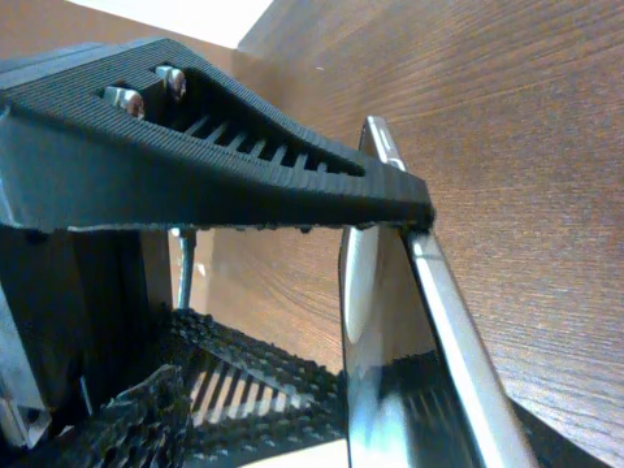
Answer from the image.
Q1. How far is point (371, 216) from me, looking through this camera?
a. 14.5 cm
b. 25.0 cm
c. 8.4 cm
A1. c. 8.4 cm

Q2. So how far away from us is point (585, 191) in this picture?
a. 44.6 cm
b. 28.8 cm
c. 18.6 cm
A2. c. 18.6 cm

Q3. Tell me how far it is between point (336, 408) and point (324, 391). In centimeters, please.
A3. 0.7 cm

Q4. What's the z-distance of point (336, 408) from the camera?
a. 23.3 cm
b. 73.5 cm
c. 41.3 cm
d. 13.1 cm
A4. d. 13.1 cm

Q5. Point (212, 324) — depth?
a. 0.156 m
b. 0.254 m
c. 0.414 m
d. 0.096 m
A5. a. 0.156 m

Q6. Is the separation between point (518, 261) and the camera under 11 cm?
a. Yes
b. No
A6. b. No

